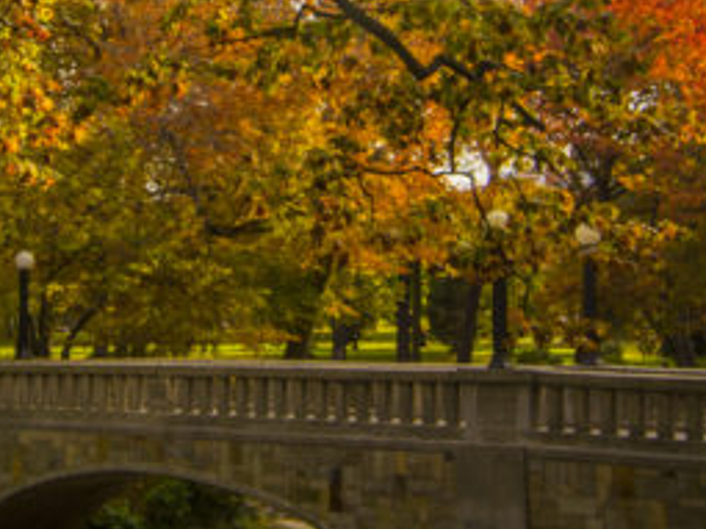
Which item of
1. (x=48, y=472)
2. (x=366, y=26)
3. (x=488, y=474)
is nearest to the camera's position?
(x=366, y=26)

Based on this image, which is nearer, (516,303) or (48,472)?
(48,472)

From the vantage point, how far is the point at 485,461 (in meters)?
12.9

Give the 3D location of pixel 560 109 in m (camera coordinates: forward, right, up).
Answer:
(8.55, 1.32, 1.01)

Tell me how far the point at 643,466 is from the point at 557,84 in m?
5.23

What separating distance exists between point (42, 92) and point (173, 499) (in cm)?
1574

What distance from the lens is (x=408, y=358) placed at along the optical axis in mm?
30005

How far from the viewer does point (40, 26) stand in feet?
35.0

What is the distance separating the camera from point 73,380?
17.6 m

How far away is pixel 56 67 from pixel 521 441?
20.6ft

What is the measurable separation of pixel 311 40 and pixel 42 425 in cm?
1140

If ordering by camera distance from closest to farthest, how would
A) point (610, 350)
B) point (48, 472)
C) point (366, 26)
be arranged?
1. point (366, 26)
2. point (48, 472)
3. point (610, 350)

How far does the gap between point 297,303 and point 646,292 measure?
22.9 feet

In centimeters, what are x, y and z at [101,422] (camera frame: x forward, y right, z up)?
(1699, -341, -211)

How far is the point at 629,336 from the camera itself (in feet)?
96.4

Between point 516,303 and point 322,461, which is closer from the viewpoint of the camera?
point 322,461

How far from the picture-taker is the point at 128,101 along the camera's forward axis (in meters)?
8.28

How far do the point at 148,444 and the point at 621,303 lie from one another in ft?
42.9

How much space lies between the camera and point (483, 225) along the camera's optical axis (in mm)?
8357

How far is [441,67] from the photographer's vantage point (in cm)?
772

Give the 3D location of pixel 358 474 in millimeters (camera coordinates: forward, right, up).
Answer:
(13964, 19, -2273)

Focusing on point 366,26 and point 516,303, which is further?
point 516,303

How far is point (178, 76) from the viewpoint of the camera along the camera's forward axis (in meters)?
8.75
